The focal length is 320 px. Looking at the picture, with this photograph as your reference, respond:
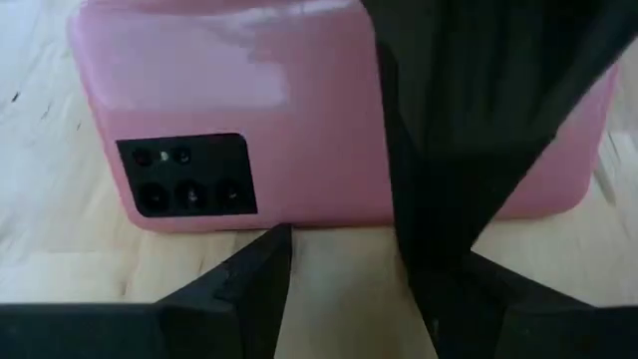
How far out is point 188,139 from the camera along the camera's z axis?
0.09 meters

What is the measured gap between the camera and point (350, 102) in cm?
8.3

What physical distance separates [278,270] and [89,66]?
7.1 cm

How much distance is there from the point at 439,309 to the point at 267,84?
0.07 m

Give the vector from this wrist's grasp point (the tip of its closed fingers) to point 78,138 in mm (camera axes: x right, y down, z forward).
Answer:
(-101, -36, 9)

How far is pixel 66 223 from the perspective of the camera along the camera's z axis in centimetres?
10.7

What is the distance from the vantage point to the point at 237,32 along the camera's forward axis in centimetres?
7.6

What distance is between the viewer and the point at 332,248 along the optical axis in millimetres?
99

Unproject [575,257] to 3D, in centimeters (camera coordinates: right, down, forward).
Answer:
(7.4, 2.2, 9.3)

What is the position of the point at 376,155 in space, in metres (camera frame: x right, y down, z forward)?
(0.015, -0.008, 0.089)

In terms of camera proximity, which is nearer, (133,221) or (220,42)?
(220,42)

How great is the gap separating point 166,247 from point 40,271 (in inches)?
1.62

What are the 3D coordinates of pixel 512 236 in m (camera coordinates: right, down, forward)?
(0.058, 0.016, 0.097)

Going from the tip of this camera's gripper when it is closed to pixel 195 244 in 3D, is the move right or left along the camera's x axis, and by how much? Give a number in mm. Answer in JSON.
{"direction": "left", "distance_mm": 50}

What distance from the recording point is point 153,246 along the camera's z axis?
10.2 cm

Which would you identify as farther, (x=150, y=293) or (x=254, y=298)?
(x=150, y=293)

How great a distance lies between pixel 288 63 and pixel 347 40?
1.5cm

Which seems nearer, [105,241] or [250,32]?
[250,32]

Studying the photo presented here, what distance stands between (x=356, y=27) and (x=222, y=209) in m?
0.06

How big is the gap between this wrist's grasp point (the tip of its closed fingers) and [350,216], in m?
0.01

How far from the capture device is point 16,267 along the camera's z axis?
103 millimetres

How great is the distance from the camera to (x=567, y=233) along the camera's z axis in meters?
0.10

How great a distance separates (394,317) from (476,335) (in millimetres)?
27

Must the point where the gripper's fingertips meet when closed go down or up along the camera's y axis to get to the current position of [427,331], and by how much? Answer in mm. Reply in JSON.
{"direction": "down", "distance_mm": 22}

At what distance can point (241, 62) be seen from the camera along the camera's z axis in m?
0.08
